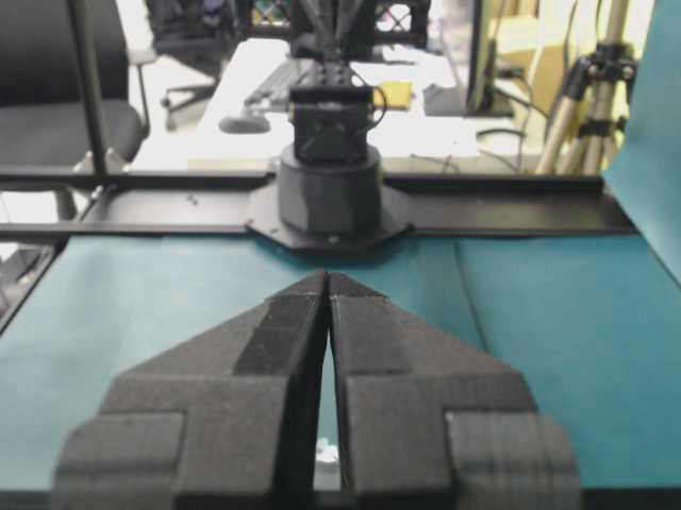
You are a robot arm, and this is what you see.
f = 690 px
Prompt: How far would I have to move to get from the surface at <163, 30> to the surface at <510, 243> in a straight line?
Response: Around 128.7in, point to point.

Prompt: The surface at <163, 30> is how far from the camera?
Response: Approximately 143.1in.

Prompt: hey which is further back, the surface at <452, 373> or the surface at <615, 260>
Response: The farther one is the surface at <615, 260>.

Prompt: i need the depth for the surface at <544, 444>
Response: It's 3.1in away.

Prompt: What is the depth value of the surface at <510, 243>?
Response: 31.8in from the camera.

Prompt: From where this photo was taken, how far away is the surface at <356, 366>?
Response: Maybe 3.8in.

Prompt: What distance is the surface at <591, 225> from the camera at?
Response: Depth: 33.7in.

